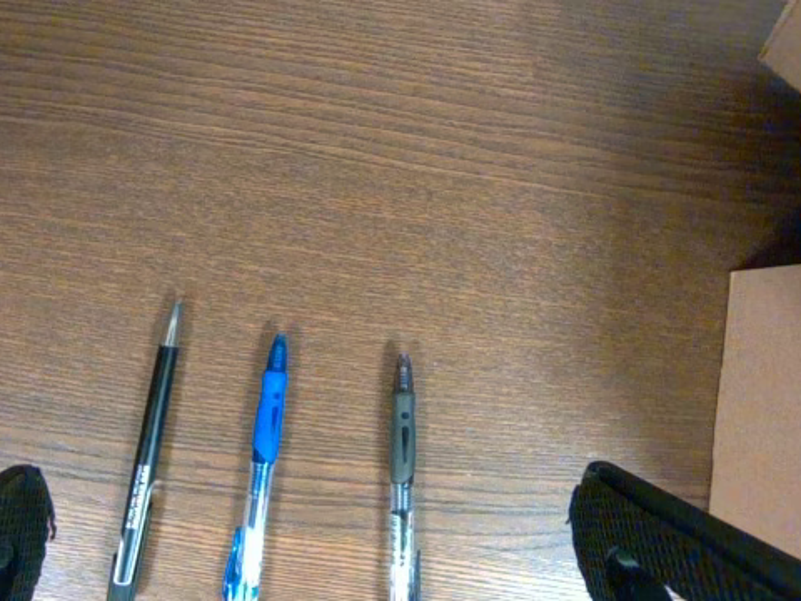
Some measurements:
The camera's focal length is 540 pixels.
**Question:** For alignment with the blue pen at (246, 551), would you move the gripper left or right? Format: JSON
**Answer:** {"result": "left"}

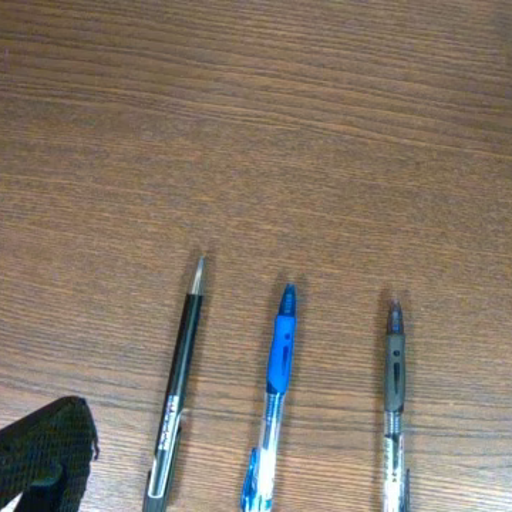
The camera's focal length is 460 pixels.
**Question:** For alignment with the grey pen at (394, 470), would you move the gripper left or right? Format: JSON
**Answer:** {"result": "right"}

